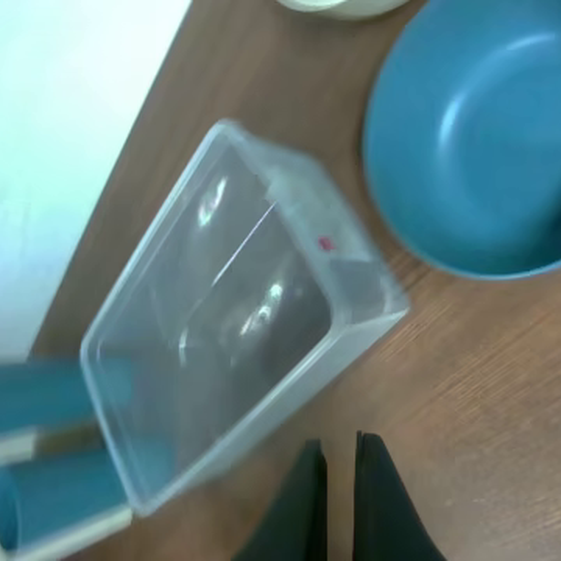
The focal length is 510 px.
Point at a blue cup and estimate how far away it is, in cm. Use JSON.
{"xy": [55, 491], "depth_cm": 49.5}
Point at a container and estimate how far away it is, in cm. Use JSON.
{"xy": [256, 296], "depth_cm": 49.2}
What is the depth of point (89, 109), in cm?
60.1
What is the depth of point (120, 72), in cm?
58.4
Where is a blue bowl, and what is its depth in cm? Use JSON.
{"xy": [529, 106], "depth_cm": 31.6}
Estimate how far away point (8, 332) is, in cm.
83.5
